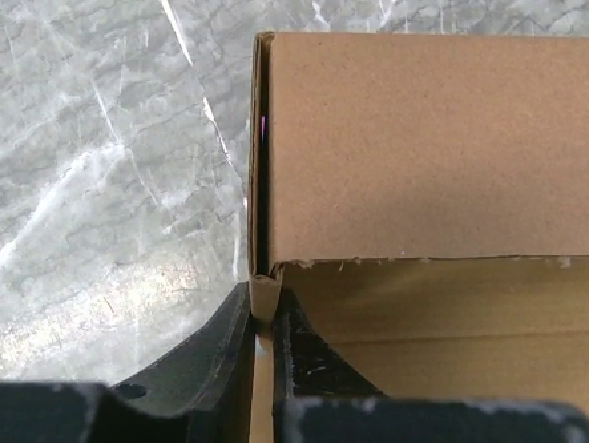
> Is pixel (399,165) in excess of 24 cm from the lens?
no
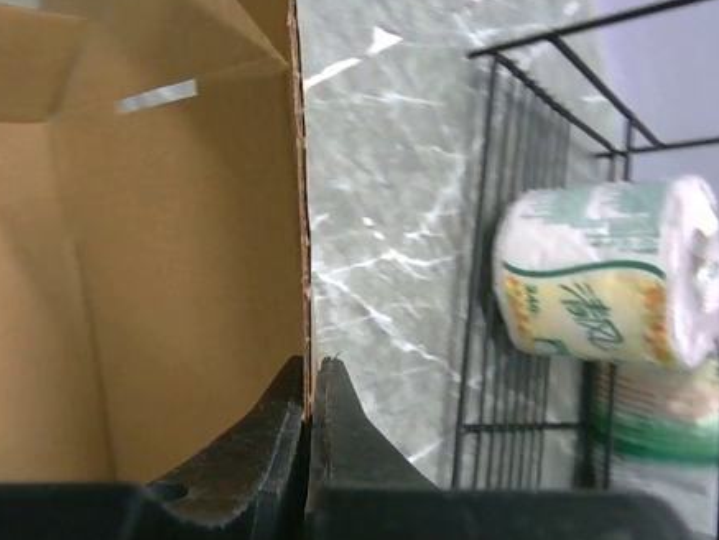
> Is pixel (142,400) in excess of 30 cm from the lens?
no
